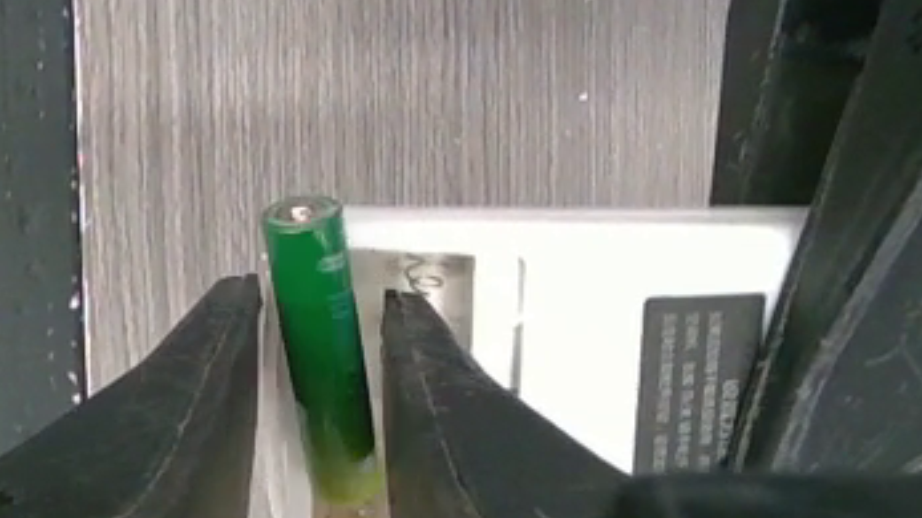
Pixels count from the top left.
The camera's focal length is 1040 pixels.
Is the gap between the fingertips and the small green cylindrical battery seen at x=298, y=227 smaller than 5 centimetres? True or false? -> True
